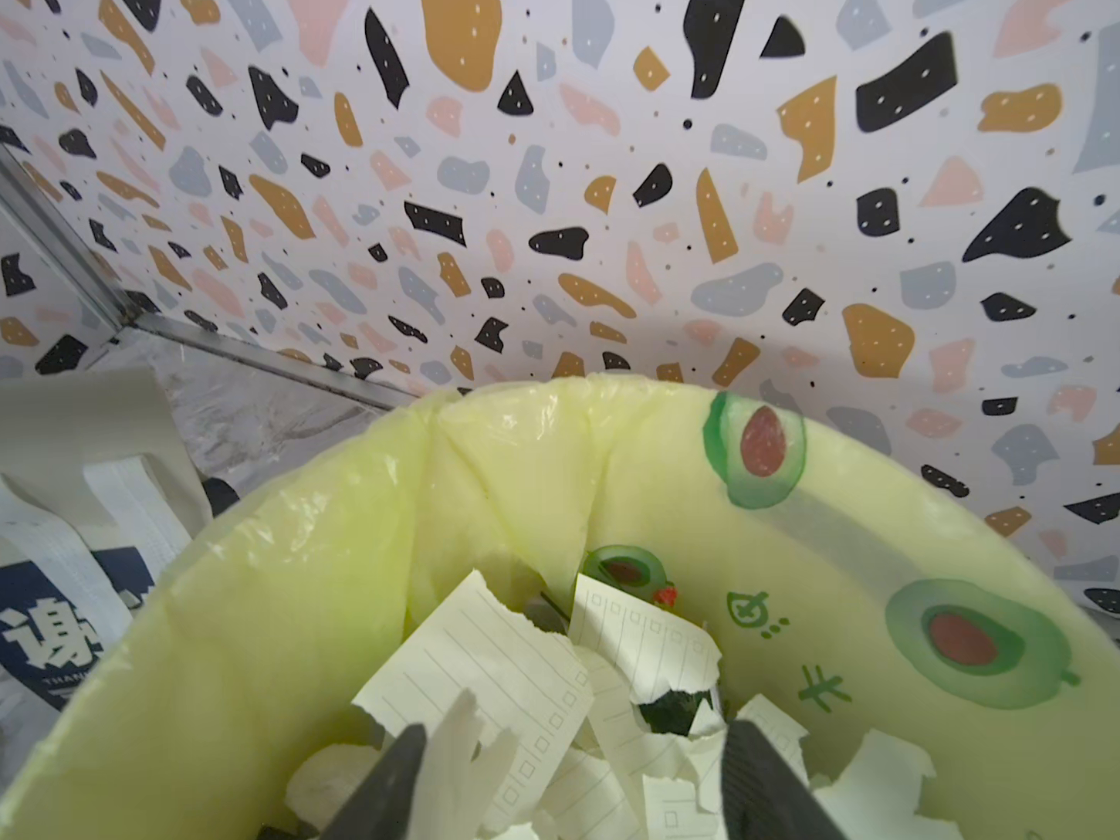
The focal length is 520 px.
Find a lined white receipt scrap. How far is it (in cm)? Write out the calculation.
Pixel: (661, 648)
Opposite edges: (571, 621), (713, 684)
Span in pixels = √((713 − 571)² + (684 − 621)²) = 155 px
True span ≈ 6.9 cm
Depth = focal length × true span / span in pixels = 520 × 6.9 / 155 = 23.1 cm
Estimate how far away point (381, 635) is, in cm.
19.1
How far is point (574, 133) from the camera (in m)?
0.330
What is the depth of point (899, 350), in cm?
35.2
